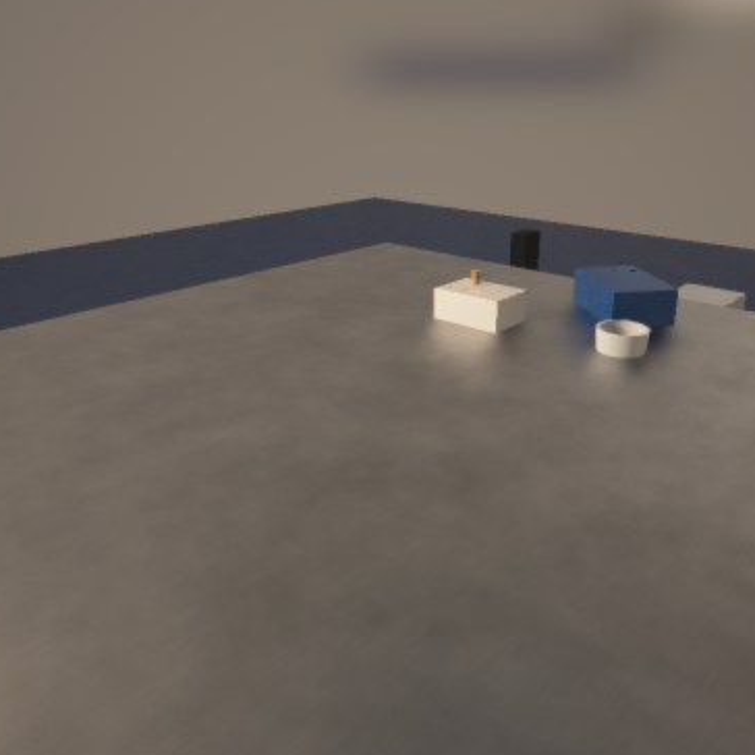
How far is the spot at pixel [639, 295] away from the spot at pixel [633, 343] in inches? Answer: approximately 3.6 inches
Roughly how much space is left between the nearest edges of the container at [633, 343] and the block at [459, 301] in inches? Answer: approximately 3.4 inches
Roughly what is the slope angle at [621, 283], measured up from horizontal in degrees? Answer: approximately 1 deg
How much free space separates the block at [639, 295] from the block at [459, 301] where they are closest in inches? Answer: approximately 2.9 inches
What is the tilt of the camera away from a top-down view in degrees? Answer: approximately 68 deg
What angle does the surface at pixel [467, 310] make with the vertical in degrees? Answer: approximately 0 deg
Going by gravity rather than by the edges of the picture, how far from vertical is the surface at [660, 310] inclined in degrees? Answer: approximately 0 deg
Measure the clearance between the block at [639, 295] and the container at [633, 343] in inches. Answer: approximately 1.4 inches
